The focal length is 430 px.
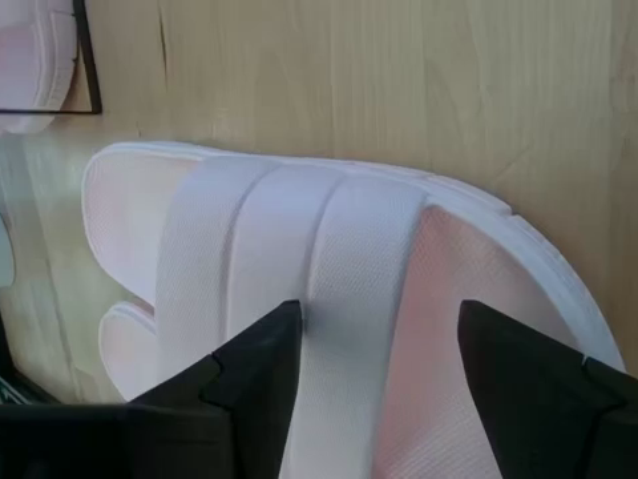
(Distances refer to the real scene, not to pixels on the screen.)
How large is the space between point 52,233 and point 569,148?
15.04 inches

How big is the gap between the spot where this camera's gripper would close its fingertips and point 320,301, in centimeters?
1.4

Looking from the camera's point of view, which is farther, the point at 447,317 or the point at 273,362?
the point at 447,317

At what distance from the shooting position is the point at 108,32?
24.5cm

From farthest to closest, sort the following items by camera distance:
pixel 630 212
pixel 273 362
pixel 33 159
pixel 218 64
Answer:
pixel 33 159
pixel 218 64
pixel 630 212
pixel 273 362

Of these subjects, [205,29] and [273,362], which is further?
[205,29]

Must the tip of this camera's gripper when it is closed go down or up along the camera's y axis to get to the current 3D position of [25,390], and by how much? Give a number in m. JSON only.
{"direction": "down", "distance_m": 0.150}

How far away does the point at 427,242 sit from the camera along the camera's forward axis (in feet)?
0.420

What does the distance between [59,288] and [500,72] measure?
0.390m

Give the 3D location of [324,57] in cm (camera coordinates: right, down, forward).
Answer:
(0.2, -6.5, 15.5)

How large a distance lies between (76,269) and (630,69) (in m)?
0.368

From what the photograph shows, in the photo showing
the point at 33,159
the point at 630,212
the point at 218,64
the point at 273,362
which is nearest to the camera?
the point at 273,362

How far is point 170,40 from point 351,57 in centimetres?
10.9

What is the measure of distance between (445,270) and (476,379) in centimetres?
4.2

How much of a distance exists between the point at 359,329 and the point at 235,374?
0.046 meters

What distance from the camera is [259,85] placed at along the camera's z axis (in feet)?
0.583

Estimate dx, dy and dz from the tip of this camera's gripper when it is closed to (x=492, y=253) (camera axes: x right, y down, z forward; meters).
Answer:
(0.035, -0.017, 0.008)

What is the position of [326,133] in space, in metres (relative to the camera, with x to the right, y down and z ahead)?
(0.003, -0.039, 0.160)

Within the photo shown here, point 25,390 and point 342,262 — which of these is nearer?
point 342,262

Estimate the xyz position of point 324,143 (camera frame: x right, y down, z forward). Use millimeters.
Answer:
(2, -36, 162)

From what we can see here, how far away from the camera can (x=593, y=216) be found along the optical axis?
0.110m

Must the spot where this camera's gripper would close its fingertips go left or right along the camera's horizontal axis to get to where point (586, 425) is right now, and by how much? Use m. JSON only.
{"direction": "right", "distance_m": 0.024}

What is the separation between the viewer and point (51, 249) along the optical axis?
14.64 inches

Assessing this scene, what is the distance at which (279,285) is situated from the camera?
0.405 feet

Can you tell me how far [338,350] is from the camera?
0.114 meters

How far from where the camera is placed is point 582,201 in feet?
0.364

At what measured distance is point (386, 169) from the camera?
139mm
